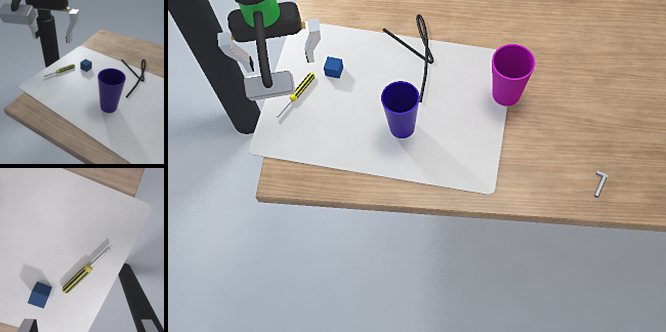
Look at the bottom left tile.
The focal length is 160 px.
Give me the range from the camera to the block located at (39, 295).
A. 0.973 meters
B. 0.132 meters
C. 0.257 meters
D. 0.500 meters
C
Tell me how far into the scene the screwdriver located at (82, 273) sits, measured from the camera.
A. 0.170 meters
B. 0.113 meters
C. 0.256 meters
C
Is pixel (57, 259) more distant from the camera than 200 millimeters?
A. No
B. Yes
B
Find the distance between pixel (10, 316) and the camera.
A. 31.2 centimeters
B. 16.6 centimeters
A
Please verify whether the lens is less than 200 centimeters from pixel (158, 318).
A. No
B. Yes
B
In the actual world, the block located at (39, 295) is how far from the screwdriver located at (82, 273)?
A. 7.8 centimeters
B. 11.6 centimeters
A
